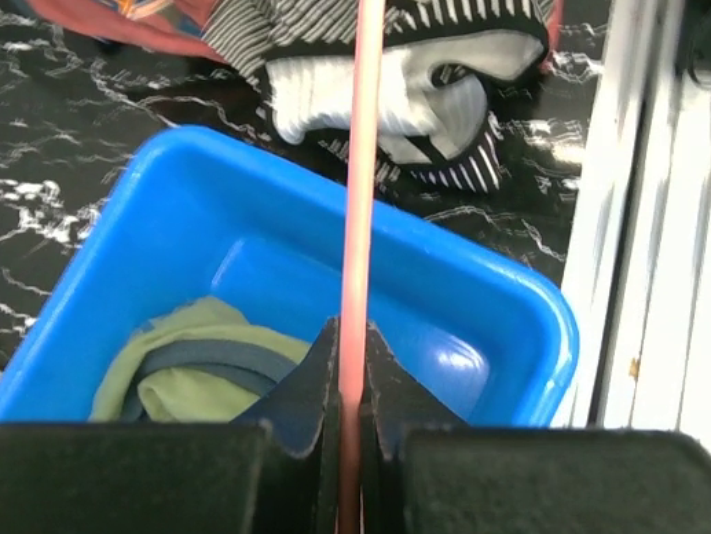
(1) Q: distance between the spot at 549,470 and the spot at 527,197? Answer in centimetres.
Solution: That's roughly 41.7 cm.
(2) At which pixel can you see a green garment, and how far away, in centimetres? Write none for anything that's not in the picture.
Solution: 182,355, 35.9 cm
(3) Where in the image do you see the blue bin, and how far from the camera (in centimetres)? Write none for anything that's not in the picture.
Solution: 498,281, 28.9 cm
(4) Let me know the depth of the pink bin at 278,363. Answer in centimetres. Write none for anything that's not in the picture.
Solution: none
